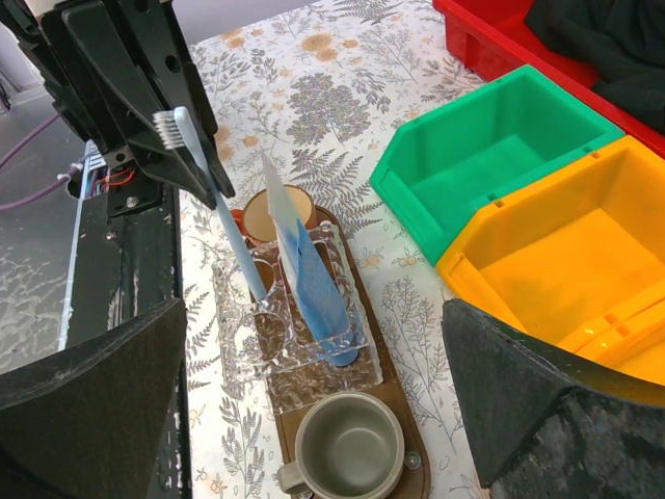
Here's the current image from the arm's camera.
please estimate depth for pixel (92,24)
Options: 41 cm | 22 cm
22 cm
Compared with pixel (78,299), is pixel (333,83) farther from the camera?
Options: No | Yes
Yes
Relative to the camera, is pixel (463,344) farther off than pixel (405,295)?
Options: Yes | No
No
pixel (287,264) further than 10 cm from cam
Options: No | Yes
Yes
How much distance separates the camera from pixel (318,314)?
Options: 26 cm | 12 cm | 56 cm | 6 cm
26 cm
